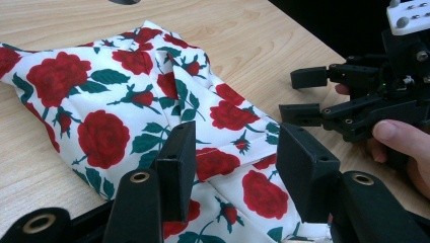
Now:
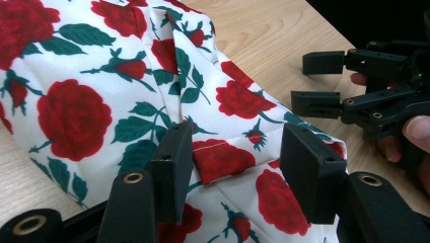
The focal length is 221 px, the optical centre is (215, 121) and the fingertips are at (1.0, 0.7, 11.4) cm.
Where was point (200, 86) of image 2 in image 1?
[196, 107]
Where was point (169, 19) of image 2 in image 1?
[170, 58]
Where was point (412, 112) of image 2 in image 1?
[377, 117]
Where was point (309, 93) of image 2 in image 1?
[293, 106]
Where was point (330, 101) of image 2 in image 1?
[311, 112]
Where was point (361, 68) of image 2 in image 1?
[343, 80]
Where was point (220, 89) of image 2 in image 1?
[213, 108]
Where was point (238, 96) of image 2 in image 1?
[228, 113]
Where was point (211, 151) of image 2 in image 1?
[205, 156]
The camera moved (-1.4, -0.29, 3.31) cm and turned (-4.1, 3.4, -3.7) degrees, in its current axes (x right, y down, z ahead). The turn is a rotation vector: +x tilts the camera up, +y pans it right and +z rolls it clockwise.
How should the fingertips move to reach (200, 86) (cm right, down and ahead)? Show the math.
In image 1: (196, 107)
Lens distortion: small
With the camera's turn undone = (196, 107) rotated by (4.1, -3.4, 3.7) degrees = (184, 89)
Parallax in x = 184 - 200 = -16 px
Pixels from centre = 184 - 215 = -31 px
Depth = (focal length · move right - pixels from centre · move ahead) / parallax = (221 · (-1.4) - (-31) · 3.31) / (-16) = (-309.4 - (-102.61)) / (-16) = -206.79 / (-16) = 12.9 cm
Right of the camera = (x - centre x) · depth / focal length = (200 - 215) · 12.9 / 221 = -0.9 cm
Down from the camera = (y - centre y) · depth / focal length = (86 - 121) · 12.9 / 221 = -2.0 cm
Offset = (right, down, depth) - fingertips = (-0.9, -2.0, 12.9) - (1.0, 0.7, 11.4) = (-1.9, -2.7, 1.5) cm
Between the fingers? no
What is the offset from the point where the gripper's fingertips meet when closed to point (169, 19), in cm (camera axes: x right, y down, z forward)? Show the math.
In image 1: (170, 58)
Lens distortion: small
With the camera's turn undone = (170, 58) rotated by (4.1, -3.4, 3.7) degrees = (160, 36)
Parallax in y = 36 - 19 = 17 px
Pixels from centre = 36 - 121 = -85 px
Depth = (focal length · move down - pixels from centre · move ahead) / parallax = (221 · (-0.29) - (-85) · 3.31) / 17 = (-64.09 - (-281.35)) / 17 = 217.26 / 17 = 12.8 cm
Right of the camera = (x - centre x) · depth / focal length = (169 - 215) · 12.8 / 221 = -2.7 cm
Down from the camera = (y - centre y) · depth / focal length = (19 - 121) · 12.8 / 221 = -5.9 cm
Offset = (right, down, depth) - fingertips = (-2.7, -5.9, 12.8) - (1.0, 0.7, 11.4) = (-3.7, -6.6, 1.4) cm
Between the fingers? no
